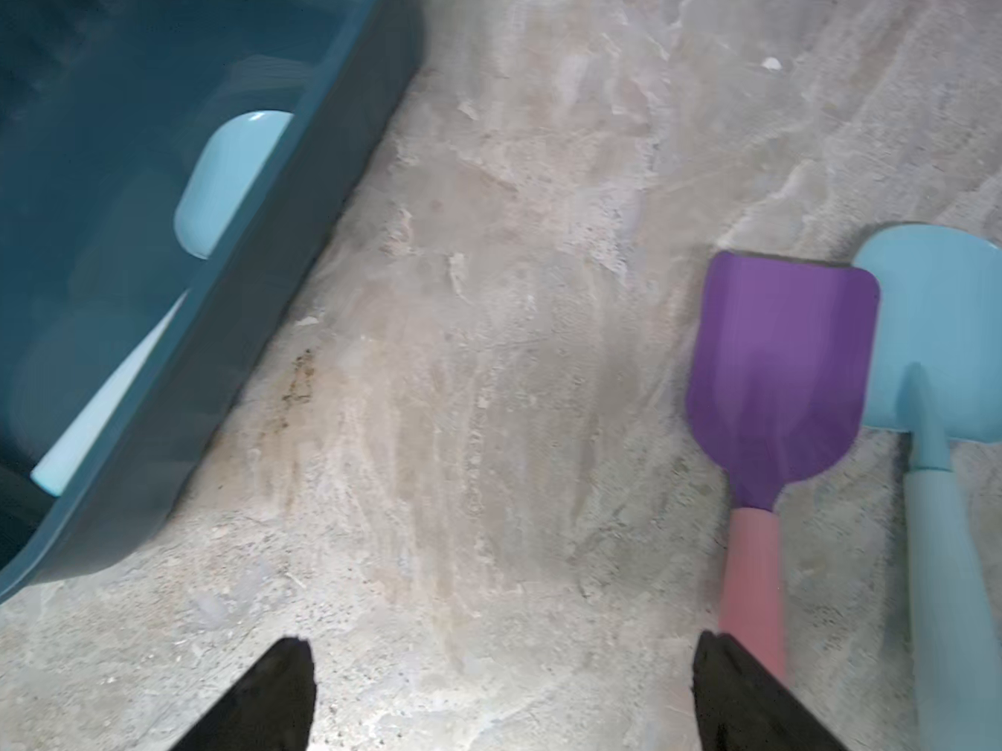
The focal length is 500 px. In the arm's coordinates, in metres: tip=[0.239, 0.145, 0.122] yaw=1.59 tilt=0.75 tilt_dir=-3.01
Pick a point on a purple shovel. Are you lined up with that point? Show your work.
Purple shovel: pixel (789, 316)
Spot straight below the gripper: (520, 596)
Error right in the image ≈ 0.116 m
Error up in the image ≈ 0.108 m
Image right, in the arm's axes = (cos(yaw), sin(yaw)) = (cos(1.59), sin(1.59)) = (-0.019, 1.000)
Image up, in the arm's axes = (-sin(yaw), cos(yaw)) = (-1.000, -0.019)
Move = error right * image right + error up * image up = 0.116 * (-0.019, 1.000) + 0.108 * (-1.000, -0.019) = (-0.110, 0.114) m
New position = tip + move = (0.239, 0.145) + (-0.110, 0.114) = (0.129, 0.259) m
Length of the move = sqrt((-0.110)^2 + 0.114^2) = 0.158 m
Lined up (within 0.02 m)? 0.158 >= 0.02, so no
